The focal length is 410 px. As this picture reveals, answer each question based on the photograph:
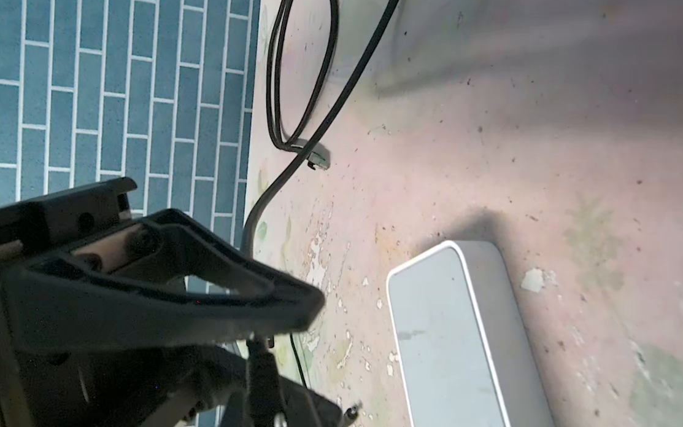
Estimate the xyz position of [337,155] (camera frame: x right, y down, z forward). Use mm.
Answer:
(-6, -50, 383)

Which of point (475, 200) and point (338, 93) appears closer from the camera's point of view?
point (475, 200)

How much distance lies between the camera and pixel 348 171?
364 millimetres

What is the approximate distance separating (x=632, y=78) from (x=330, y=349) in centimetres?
29.4

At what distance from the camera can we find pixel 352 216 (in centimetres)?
35.6

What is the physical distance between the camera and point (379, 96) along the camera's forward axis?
1.048ft

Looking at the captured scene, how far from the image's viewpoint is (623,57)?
0.17 m

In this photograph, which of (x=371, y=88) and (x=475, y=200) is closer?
(x=475, y=200)

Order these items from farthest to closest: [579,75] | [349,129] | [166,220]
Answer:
[349,129] > [579,75] > [166,220]

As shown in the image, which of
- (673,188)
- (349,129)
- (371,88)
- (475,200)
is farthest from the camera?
(349,129)

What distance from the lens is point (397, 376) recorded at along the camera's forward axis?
11.70 inches

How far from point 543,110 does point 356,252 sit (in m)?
0.18

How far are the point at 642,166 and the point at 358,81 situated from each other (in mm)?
222

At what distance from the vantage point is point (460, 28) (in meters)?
0.24

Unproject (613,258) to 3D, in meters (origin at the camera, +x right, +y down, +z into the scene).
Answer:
(0.097, 0.014, 0.175)

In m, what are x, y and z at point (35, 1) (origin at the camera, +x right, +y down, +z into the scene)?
(-0.491, -0.318, 0.565)

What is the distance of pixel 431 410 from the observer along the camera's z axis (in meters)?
0.23

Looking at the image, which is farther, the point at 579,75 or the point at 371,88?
the point at 371,88

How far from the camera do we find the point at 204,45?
69.4 centimetres

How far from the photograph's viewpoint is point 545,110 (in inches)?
7.80

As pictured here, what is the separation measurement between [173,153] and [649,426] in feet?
2.27

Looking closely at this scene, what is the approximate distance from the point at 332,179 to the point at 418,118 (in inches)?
5.17

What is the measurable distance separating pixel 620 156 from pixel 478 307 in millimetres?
78
